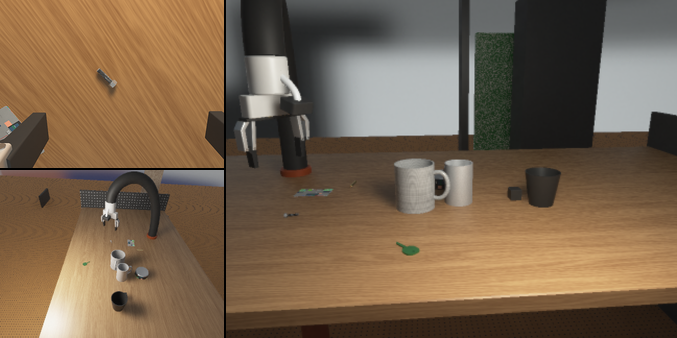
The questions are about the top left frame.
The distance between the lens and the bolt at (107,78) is 9.1 in.
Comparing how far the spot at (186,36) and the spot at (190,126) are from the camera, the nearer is the spot at (186,36).
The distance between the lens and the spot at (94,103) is 9.8 in.
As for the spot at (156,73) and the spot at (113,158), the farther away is the spot at (113,158).
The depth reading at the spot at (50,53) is 9.0 in.
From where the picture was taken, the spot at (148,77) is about 9.4 in away.
